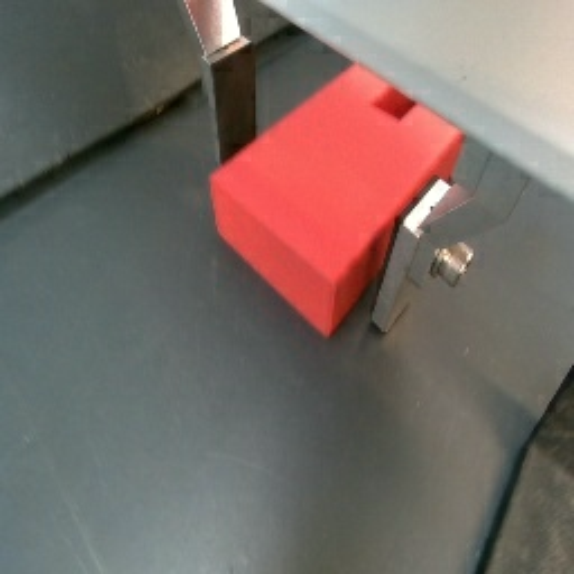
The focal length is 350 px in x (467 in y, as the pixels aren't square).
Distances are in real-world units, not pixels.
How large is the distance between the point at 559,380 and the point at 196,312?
0.430ft

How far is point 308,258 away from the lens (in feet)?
0.380

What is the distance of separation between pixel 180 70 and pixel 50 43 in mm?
64

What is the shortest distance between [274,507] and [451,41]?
9.6 centimetres

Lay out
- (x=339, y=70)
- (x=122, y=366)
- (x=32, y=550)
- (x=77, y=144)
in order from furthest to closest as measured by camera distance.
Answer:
(x=339, y=70), (x=77, y=144), (x=122, y=366), (x=32, y=550)

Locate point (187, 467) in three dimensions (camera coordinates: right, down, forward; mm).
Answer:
(-29, 41, 108)

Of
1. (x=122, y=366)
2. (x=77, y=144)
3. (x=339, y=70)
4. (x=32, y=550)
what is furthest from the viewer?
(x=339, y=70)

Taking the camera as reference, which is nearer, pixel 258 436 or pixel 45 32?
pixel 258 436

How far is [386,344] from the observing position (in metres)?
0.128

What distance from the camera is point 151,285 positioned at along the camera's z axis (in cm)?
14.3

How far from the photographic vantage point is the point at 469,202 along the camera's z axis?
90 mm

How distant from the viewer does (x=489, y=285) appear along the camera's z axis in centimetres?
14.1

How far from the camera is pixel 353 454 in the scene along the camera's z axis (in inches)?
4.30

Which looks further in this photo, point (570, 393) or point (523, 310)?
point (523, 310)

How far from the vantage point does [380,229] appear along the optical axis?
0.123 m

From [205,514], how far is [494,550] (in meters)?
0.078

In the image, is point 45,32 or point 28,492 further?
point 45,32

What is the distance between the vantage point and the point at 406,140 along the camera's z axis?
0.484 ft

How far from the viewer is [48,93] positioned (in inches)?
6.65

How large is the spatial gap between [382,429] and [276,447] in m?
0.034

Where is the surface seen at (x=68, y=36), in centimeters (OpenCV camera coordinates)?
(-10.6, -9.5, 17.4)

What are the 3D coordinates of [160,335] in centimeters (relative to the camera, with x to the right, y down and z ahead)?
(-4.5, 1.3, 13.2)

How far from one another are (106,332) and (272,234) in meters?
0.069
